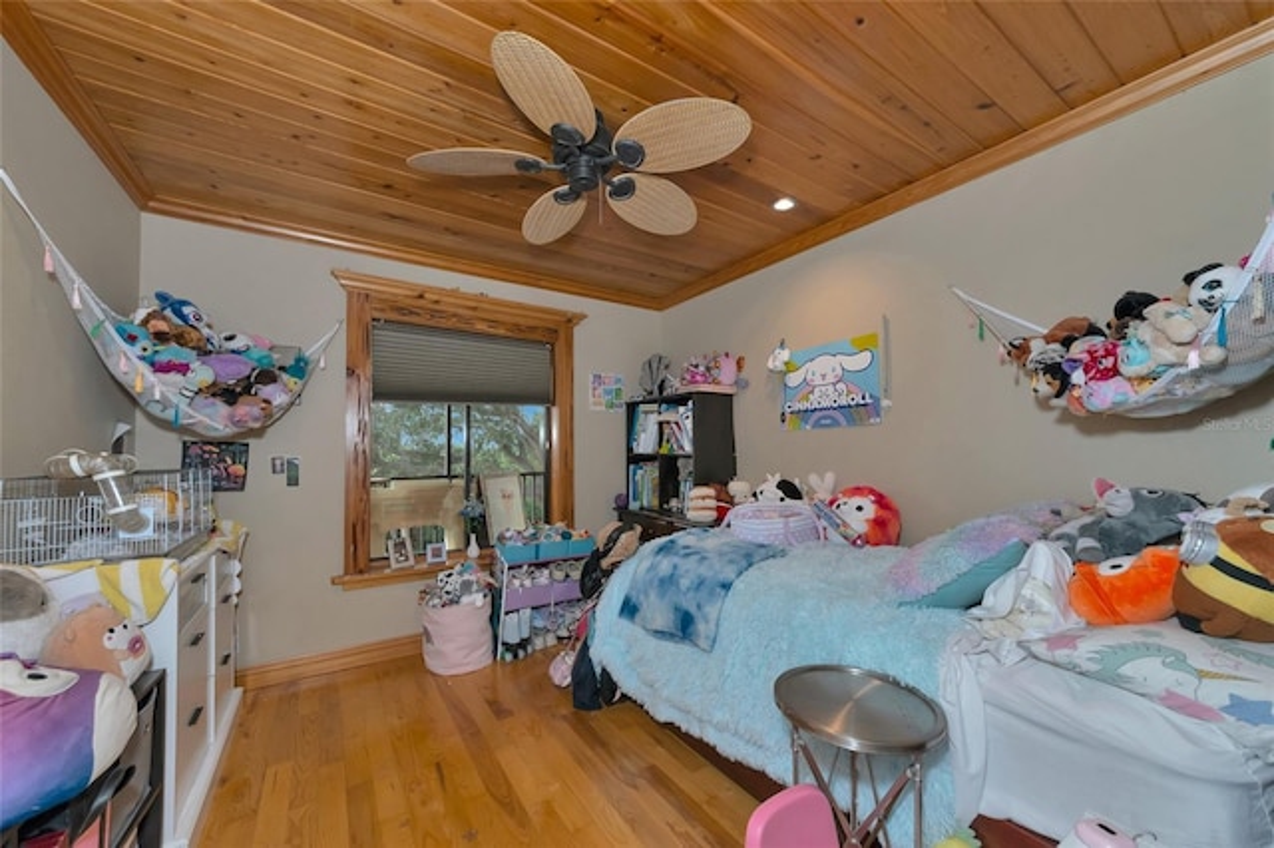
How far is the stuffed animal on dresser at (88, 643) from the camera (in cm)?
112.6
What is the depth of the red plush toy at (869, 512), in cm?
224.4
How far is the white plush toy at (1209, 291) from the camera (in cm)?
130.3
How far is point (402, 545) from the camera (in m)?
2.961
